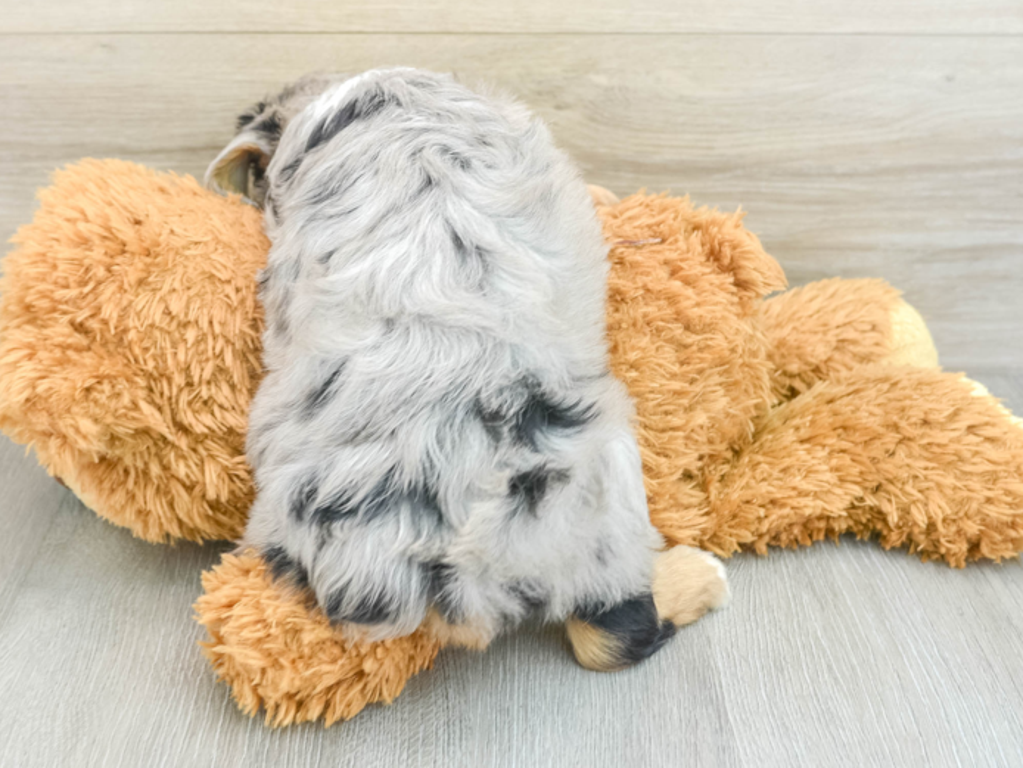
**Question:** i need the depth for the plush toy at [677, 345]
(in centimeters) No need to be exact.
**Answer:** approximately 56 cm

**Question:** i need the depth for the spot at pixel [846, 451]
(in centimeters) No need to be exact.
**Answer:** approximately 59 cm

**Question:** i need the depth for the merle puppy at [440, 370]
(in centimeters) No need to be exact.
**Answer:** approximately 47 cm

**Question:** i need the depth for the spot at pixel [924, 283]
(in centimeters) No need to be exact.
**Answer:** approximately 71 cm

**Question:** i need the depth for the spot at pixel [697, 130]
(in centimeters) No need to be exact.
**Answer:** approximately 68 cm

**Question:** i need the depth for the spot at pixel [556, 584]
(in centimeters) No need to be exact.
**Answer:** approximately 48 cm

